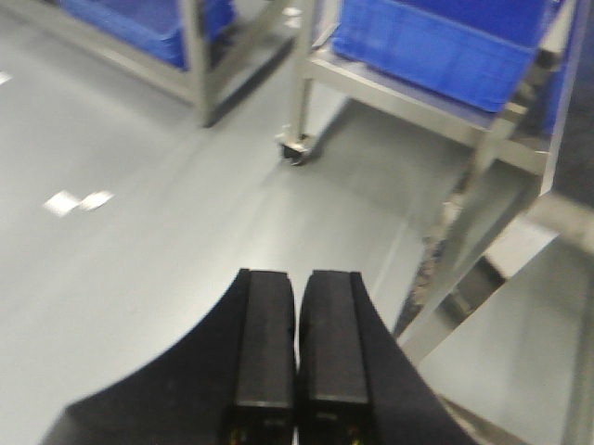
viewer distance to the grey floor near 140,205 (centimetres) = 112.9
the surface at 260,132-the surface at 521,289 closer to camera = surface at 521,289
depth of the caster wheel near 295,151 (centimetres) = 117.7
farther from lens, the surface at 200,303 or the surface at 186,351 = surface at 200,303
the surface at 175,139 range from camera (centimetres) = 124.8
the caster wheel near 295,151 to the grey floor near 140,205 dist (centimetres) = 40.9
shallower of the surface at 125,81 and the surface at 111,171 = surface at 111,171
